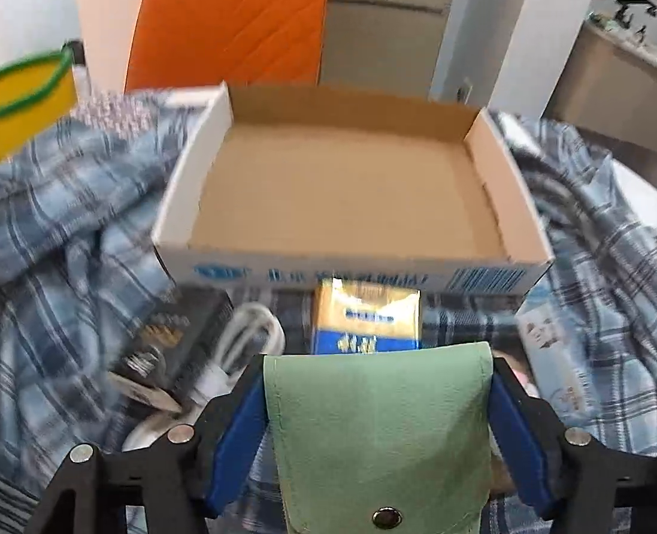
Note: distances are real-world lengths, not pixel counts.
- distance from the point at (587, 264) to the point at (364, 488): 25.4 cm
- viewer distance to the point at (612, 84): 91.7 cm
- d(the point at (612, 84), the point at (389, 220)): 133.3 cm
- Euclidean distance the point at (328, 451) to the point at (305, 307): 11.5 cm
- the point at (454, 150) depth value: 31.8 cm
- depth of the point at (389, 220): 26.0 cm
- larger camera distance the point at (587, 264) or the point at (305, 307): The point at (587, 264)
